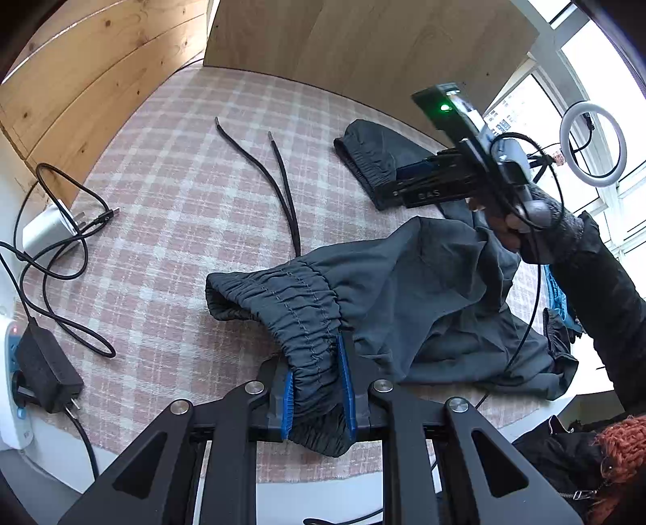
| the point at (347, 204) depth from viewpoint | 11 in |
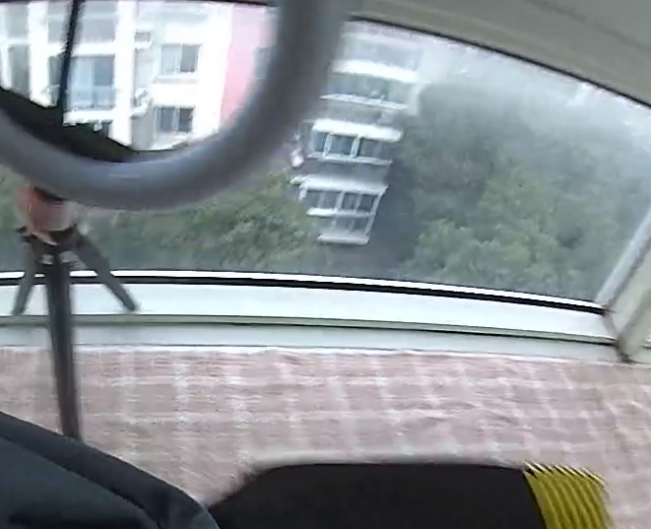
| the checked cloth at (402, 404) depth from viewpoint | 22 in |
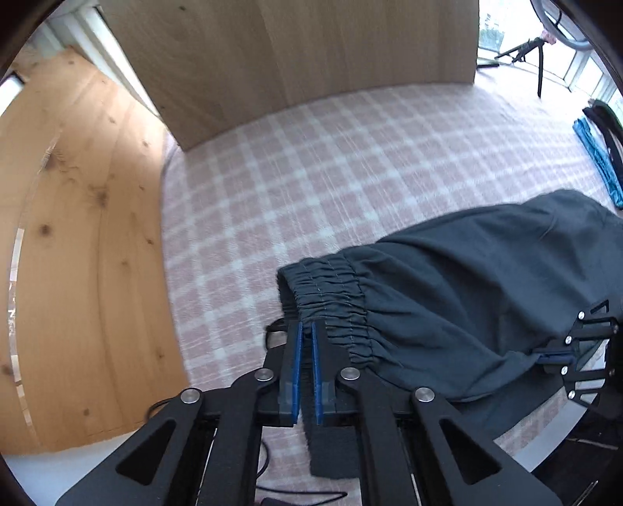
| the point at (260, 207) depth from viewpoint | 11 in |
